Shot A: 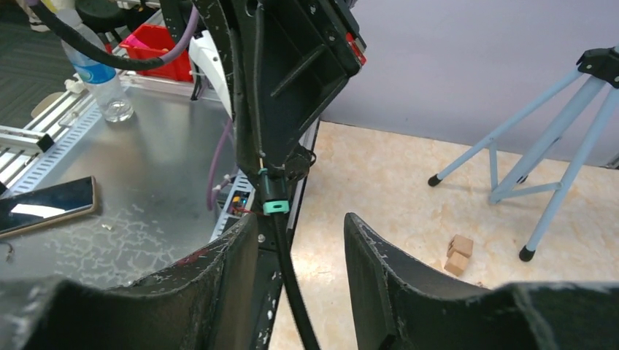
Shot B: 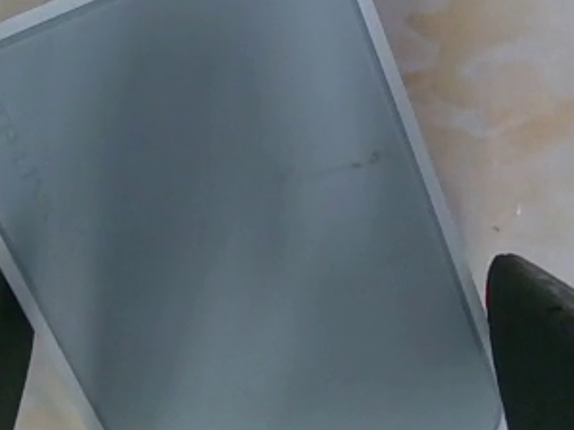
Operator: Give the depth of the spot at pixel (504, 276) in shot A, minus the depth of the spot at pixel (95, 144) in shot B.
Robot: 39.2 centimetres
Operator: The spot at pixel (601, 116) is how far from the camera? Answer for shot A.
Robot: 39.1 centimetres
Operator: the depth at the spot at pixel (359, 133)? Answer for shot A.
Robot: 72.2 centimetres
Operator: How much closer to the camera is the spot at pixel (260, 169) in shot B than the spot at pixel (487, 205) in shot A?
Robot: 48.0 centimetres
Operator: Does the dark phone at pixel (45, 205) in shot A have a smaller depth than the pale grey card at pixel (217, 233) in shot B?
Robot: Nope
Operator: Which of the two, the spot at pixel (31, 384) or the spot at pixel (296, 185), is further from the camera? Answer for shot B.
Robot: The spot at pixel (31, 384)
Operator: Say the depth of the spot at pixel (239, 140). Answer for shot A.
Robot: 15.8 centimetres
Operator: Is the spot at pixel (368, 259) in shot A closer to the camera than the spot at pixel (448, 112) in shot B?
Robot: Yep
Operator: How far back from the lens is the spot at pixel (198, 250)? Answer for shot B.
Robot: 13.3 centimetres
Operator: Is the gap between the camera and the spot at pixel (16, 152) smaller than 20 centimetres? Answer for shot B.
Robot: Yep
